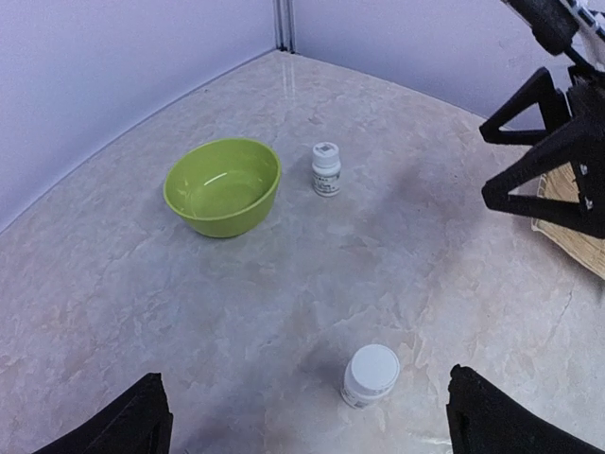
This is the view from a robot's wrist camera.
To reach the lid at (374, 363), the bowl at (221, 186) would have to move horizontally in the image, toward the right.
Pushing the small white bottle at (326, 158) to the lid moves it, in depth from the camera, closer
The horizontal direction the bowl at (221, 186) must move in the image to reach the small white bottle is right.
Against the lid, in depth from the camera, the bowl at (221, 186) is farther.
The way the lid must go, vertically in the frame, to land at the bowl at (221, 186) is up.
